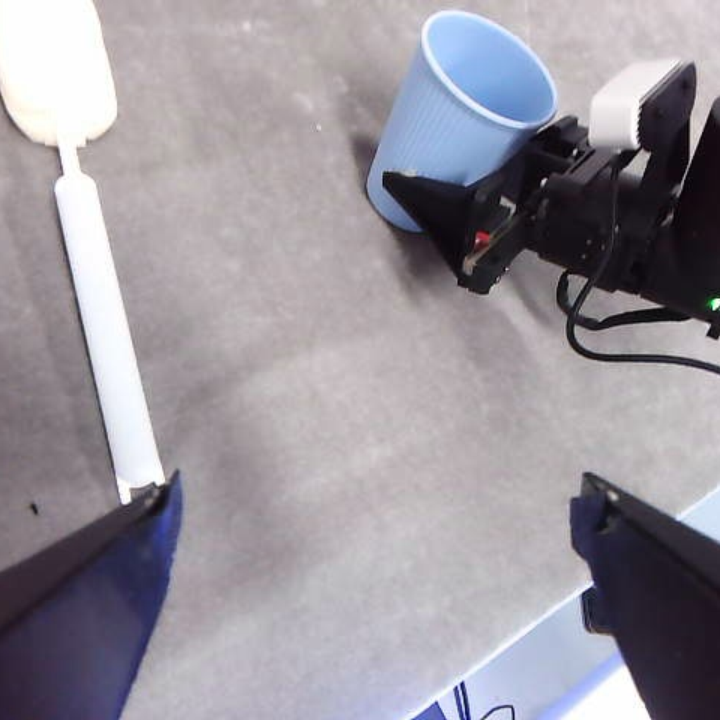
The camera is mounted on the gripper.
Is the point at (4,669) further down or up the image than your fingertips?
Down.

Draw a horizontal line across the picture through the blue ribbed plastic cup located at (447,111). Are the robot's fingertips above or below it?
Below.

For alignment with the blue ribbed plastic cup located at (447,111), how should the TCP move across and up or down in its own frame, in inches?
1.3 inches right; 2.7 inches up.

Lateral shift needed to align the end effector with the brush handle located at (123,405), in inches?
4.4 inches left.

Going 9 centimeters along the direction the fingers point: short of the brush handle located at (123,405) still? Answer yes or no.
Yes.

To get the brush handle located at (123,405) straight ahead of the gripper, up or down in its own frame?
Down.

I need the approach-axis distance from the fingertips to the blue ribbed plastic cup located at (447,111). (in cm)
About 25.1 centimeters.

